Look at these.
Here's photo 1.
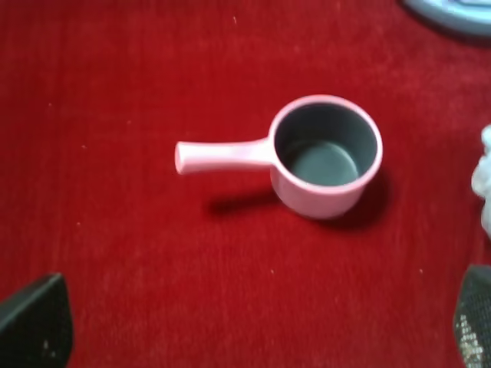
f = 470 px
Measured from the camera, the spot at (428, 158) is 419 millimetres away.
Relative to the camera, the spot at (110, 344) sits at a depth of 341 millimetres.
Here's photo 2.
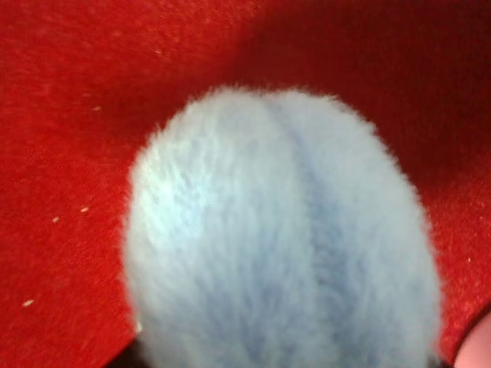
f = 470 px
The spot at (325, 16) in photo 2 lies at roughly 139 millimetres from the camera.
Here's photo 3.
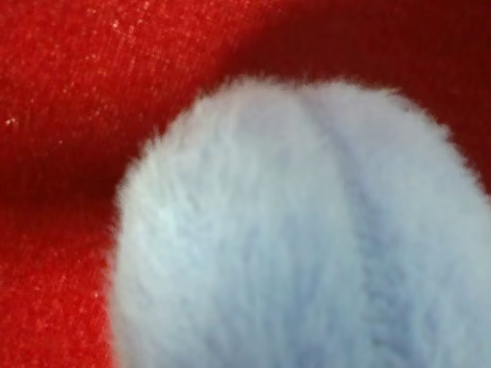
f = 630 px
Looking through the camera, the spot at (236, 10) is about 115 millimetres away.
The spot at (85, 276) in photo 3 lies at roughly 135 millimetres from the camera.
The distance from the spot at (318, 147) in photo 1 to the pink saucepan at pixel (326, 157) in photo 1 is 12 millimetres.
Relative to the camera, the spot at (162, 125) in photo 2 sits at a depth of 152 millimetres.
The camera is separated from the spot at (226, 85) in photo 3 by 120 millimetres.
